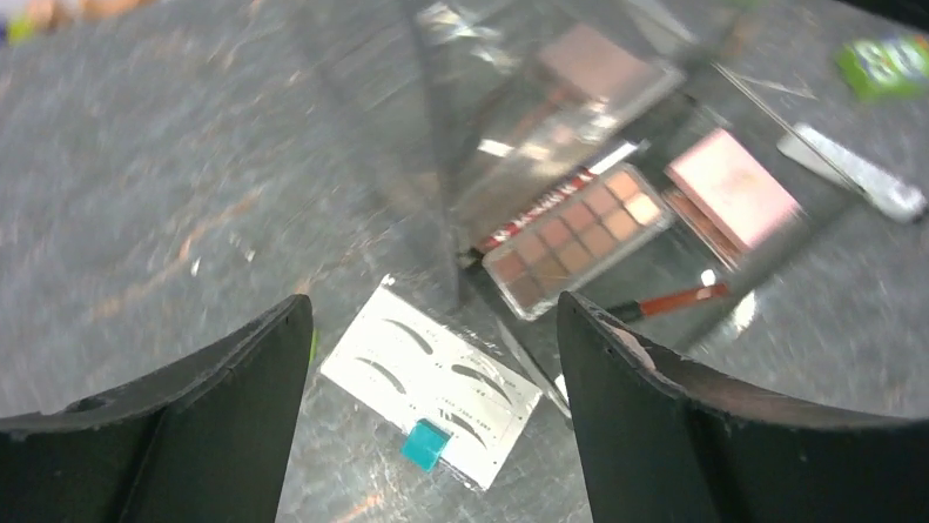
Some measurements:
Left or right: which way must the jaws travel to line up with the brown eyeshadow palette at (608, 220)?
right
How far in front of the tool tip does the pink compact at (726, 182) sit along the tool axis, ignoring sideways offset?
about 0.168m
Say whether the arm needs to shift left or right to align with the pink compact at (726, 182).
right
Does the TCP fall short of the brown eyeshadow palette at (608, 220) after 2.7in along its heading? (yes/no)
yes
